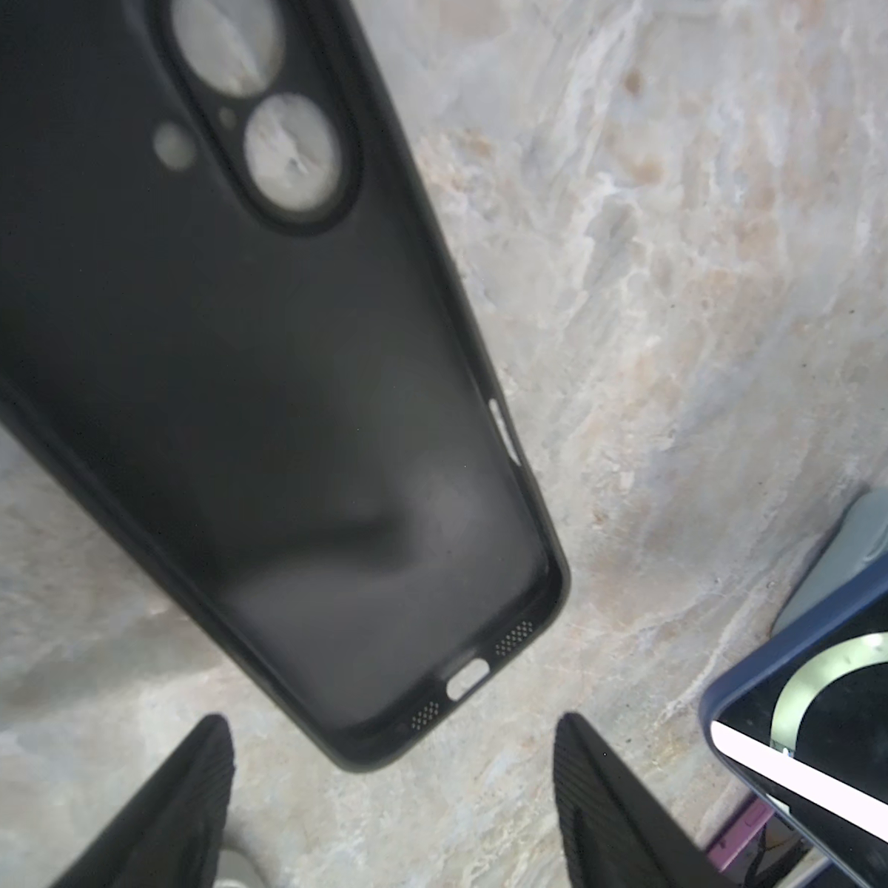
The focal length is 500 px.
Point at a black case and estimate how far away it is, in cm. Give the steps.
Position in the image: (155, 345)
Edge pixels: (43, 464), (397, 118)
Size in the image = √((397 - 43)² + (464 - 118)²) = 495 px
Actual size ≈ 8.4 cm
Distance = focal length · actual size / size in the image = 500 · 8.4 / 495 = 8.5 cm
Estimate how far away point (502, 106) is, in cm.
9.6
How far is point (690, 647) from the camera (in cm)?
17.8
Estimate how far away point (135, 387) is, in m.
0.086
